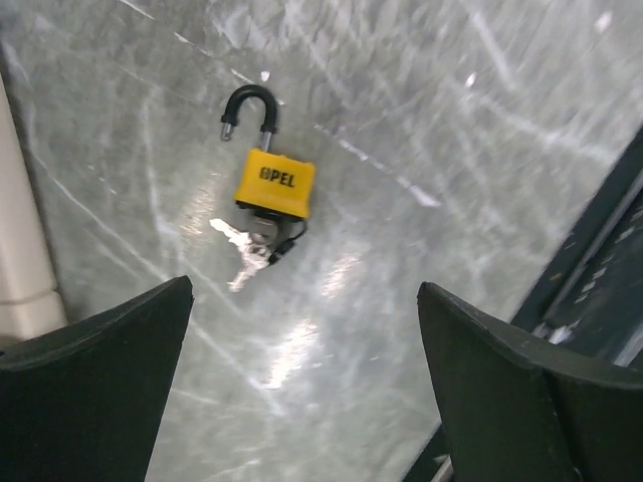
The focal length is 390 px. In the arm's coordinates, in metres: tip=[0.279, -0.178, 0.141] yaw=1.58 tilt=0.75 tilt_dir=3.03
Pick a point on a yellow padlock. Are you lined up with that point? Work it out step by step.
Yellow padlock: pixel (274, 182)
Spot straight below the gripper: (294, 246)
Gap right in the picture ≈ -0.013 m
Gap up in the picture ≈ 0.041 m
Picture right, in the arm's axes = (cos(yaw), sin(yaw)) = (cos(1.58), sin(1.58)) = (-0.009, 1.000)
Picture up, in the arm's axes = (-sin(yaw), cos(yaw)) = (-1.000, -0.009)
Move = gap right · picture right + gap up · picture up = -0.013 · (-0.009, 1.000) + 0.041 · (-1.000, -0.009) = (-0.041, -0.013) m
Goal = tip + move = (0.279, -0.178) + (-0.041, -0.013) = (0.238, -0.191) m
Length of the move = √((-0.041)² + (-0.013)²) = 0.043 m
Lined up (within 0.02 m)? 0.043 ≥ 0.02, so no
